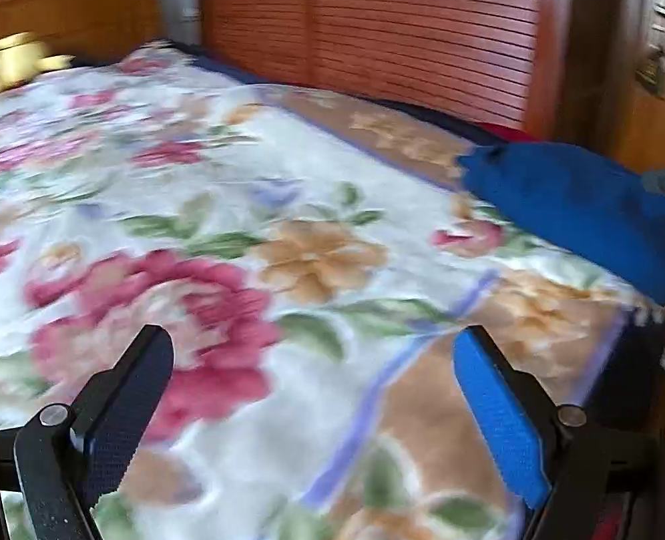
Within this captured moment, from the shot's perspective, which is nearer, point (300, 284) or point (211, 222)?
point (300, 284)

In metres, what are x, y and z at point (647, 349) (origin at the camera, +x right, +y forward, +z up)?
(0.308, 0.311, -0.087)

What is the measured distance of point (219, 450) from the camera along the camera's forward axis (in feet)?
0.911

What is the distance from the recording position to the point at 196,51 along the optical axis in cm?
134.6

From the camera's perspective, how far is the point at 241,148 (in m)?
0.694

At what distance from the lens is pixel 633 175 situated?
457mm

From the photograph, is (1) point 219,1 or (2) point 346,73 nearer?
(2) point 346,73

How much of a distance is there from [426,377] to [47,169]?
0.768 meters

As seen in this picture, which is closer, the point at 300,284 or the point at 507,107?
the point at 300,284

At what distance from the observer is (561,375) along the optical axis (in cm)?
31.3

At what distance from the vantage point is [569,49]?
57.5cm

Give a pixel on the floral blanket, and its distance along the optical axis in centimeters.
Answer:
[163, 204], 56.0 centimeters

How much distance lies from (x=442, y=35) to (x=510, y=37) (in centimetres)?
15.5

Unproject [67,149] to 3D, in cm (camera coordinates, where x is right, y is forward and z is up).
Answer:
(-56.3, 71.8, 24.4)

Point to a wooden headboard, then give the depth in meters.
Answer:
(23, 17), 1.082 meters

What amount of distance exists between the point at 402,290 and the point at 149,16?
179.0 cm

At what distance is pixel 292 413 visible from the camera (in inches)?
12.27

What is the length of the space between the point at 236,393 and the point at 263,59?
3.979 ft

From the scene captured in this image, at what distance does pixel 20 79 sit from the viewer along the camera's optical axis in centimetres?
104.2

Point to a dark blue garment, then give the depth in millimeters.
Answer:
(577,204), 414 millimeters
